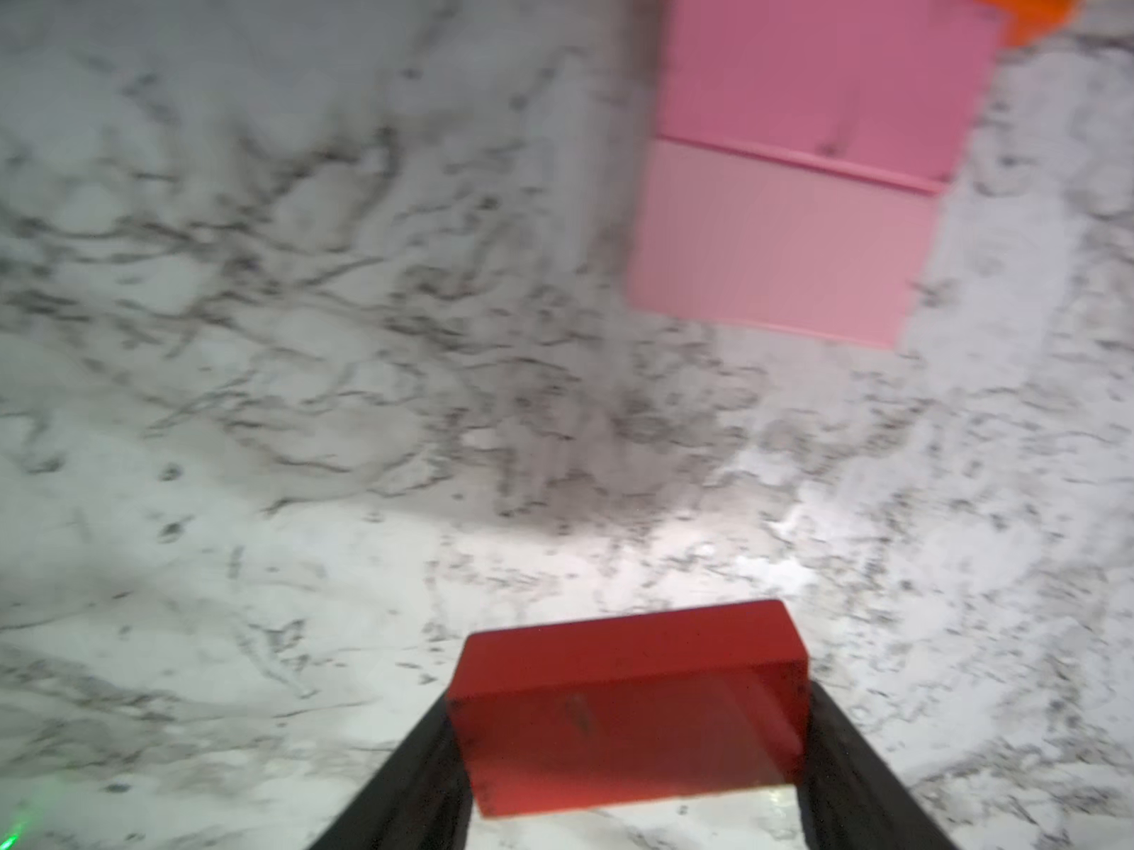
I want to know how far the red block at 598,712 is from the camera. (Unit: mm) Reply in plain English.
Along the camera's viewing axis, the red block at 598,712 is 77 mm out.
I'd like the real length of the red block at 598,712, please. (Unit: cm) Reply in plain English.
Along its longest axis, the red block at 598,712 measures 5.7 cm.
